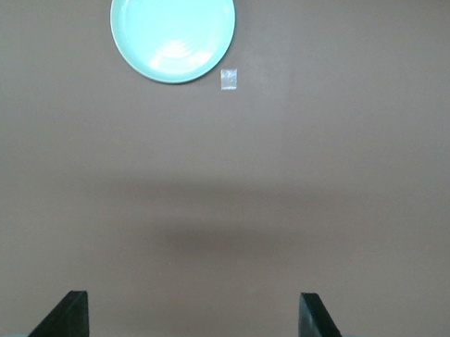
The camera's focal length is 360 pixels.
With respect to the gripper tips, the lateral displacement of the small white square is 0.026 meters right.
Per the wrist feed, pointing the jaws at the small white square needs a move up.
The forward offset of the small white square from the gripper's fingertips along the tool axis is 0.401 meters.
